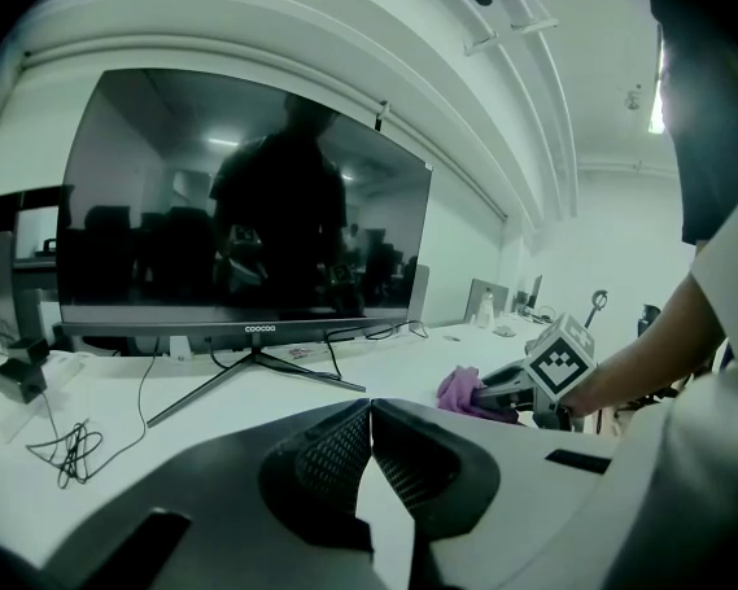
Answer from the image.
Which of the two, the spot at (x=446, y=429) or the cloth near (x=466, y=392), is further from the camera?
The cloth near (x=466, y=392).
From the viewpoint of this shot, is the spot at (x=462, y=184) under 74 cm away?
No.
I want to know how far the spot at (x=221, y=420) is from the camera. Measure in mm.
193 mm.
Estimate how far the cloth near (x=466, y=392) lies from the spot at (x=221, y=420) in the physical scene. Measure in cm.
36.0 cm.
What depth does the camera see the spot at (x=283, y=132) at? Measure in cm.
21.2 cm.
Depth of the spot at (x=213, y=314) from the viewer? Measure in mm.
219 mm.
